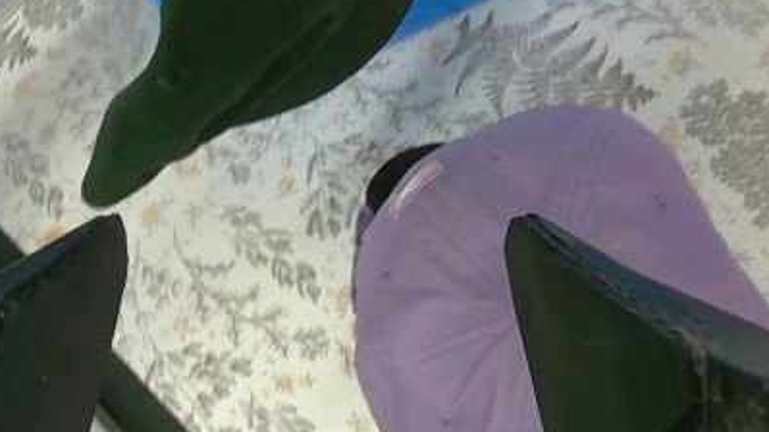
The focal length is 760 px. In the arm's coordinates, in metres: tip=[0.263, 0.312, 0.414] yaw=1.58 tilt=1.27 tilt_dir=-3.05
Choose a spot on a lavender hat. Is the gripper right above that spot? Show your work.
Lavender hat: at (438, 350)
Going straight down, the gripper lands at: (431, 341)
Gap right in the image ≈ 0.003 m
Gap up in the image ≈ -0.003 m
Image right, in the arm's axes = (cos(yaw), sin(yaw)) = (cos(1.58), sin(1.58)) = (-0.009, 1.000)
Image up, in the arm's axes = (-sin(yaw), cos(yaw)) = (-1.000, -0.009)
Move = gap right × image right + gap up × image up = 0.003 × (-0.009, 1.000) + (-0.003) × (-1.000, -0.009) = (0.003, 0.003) m
Goal = tip + move = (0.263, 0.312) + (0.003, 0.003) = (0.266, 0.315) m
Distance to move = √(0.003² + 0.003²) = 0.004 m
Lined up (within 0.02 m)? 0.004 < 0.02, so yes
